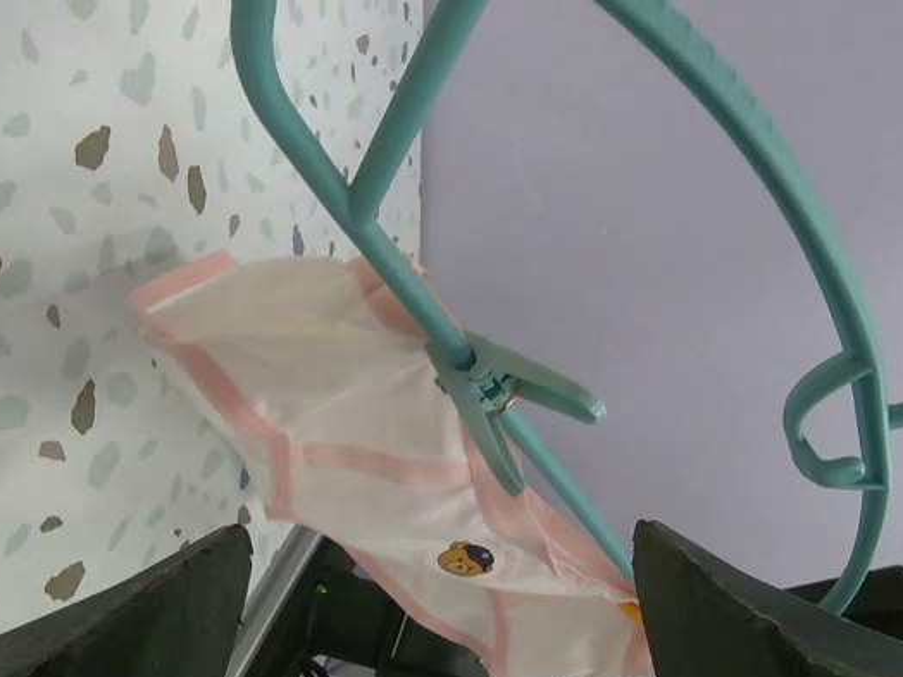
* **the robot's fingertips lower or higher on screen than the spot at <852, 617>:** higher
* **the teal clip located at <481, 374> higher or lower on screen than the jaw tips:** higher
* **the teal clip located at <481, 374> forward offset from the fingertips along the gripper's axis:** 35 mm
